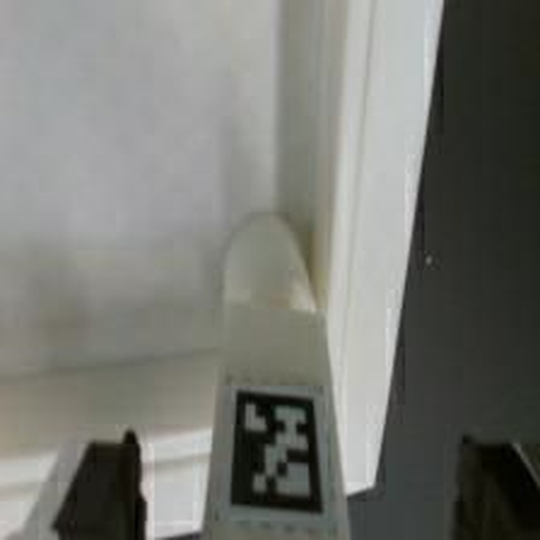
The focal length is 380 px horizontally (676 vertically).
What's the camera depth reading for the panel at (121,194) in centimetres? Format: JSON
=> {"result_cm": 14.9}
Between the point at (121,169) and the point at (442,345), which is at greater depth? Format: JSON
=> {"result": "point at (442,345)"}
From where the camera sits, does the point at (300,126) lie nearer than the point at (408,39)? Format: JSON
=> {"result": false}
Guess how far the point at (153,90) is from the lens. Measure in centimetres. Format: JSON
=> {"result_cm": 13.8}
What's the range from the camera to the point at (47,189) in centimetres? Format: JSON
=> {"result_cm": 14.3}
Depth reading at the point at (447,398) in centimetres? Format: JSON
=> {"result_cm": 24.5}
